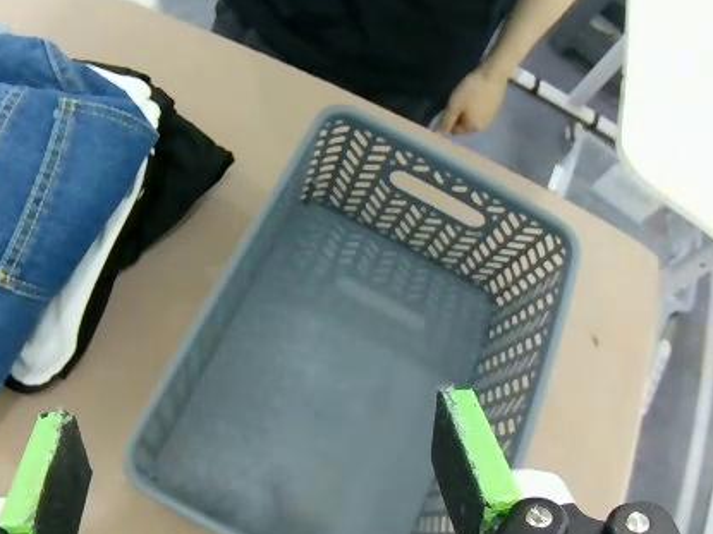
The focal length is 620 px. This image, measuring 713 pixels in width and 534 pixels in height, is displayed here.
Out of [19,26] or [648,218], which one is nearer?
[19,26]

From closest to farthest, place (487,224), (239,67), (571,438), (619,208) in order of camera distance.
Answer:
(487,224), (571,438), (239,67), (619,208)

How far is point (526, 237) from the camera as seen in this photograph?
48.8 cm

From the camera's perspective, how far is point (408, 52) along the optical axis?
70.3 centimetres

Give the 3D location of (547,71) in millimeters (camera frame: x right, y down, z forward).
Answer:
(685, -683, 2076)

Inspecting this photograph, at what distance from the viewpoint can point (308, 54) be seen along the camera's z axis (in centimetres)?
74.2

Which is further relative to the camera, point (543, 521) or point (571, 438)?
point (571, 438)

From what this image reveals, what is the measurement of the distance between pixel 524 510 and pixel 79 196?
33.7 cm

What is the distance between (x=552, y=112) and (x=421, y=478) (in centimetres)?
176.5

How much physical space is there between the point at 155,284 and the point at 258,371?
0.360 ft

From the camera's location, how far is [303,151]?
1.401 ft

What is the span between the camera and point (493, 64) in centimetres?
73.6

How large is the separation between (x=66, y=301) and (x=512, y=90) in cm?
183.9

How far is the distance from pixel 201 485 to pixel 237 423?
5.5 cm

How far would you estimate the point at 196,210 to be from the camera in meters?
0.52

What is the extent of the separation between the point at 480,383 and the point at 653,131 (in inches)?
19.12

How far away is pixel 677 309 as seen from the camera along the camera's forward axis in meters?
1.70

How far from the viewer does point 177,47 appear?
0.59 m

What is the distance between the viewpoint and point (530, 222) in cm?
47.5

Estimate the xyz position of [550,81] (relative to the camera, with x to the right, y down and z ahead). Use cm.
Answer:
(68.8, -63.9, 205.7)

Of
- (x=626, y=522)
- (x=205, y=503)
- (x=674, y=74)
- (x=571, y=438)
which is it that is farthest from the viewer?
(x=674, y=74)

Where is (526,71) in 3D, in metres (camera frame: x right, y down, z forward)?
(0.598, -0.668, 2.041)
